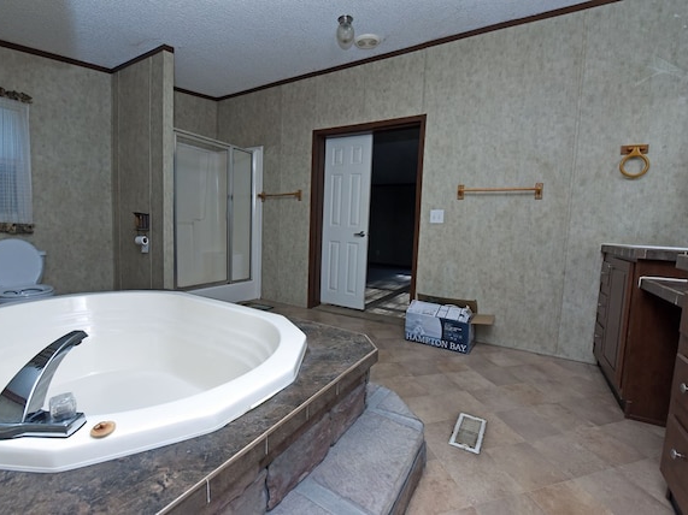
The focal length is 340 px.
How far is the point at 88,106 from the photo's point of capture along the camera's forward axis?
10.9 ft

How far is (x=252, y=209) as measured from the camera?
403 cm

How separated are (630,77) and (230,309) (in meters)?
2.84

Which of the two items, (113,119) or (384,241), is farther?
(384,241)

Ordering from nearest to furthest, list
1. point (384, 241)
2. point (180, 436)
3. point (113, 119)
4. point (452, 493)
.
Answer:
point (180, 436), point (452, 493), point (113, 119), point (384, 241)

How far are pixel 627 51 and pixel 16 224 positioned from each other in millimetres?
4799

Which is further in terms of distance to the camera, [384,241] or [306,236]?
[384,241]

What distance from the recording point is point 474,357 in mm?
2459

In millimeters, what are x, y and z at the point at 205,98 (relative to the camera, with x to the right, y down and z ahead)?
(-1686, -1951, 4208)

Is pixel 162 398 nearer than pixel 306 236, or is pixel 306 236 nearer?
pixel 162 398

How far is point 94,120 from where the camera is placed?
11.0ft

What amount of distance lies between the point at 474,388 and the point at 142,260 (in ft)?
9.86

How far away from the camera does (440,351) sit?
2.57 metres

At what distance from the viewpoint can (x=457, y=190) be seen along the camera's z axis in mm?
2793

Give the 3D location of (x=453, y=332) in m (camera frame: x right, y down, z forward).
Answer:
(0.84, 0.57, 2.57)

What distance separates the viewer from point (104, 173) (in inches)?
135

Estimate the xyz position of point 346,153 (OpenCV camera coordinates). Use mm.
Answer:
(31, -1083, 3547)

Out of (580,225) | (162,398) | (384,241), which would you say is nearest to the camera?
(162,398)

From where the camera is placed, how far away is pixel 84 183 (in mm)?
3346

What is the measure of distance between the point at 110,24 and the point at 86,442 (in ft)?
10.4

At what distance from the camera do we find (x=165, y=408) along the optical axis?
80cm

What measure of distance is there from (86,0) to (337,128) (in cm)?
204

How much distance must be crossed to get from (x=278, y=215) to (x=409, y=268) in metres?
4.41
